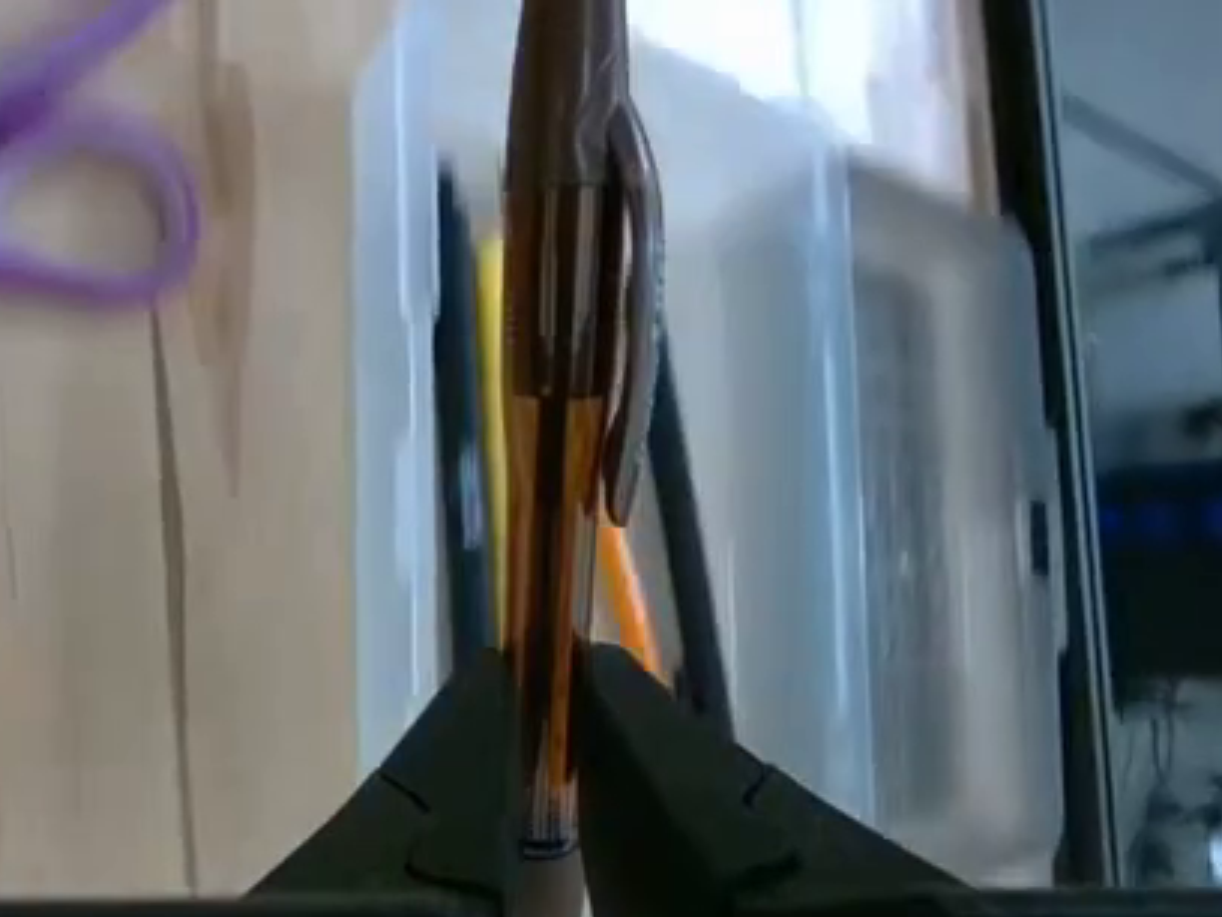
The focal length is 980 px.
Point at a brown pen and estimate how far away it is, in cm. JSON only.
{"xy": [579, 169], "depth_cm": 7.9}
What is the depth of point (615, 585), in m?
0.236
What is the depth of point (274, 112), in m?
0.200
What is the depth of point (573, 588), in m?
0.093
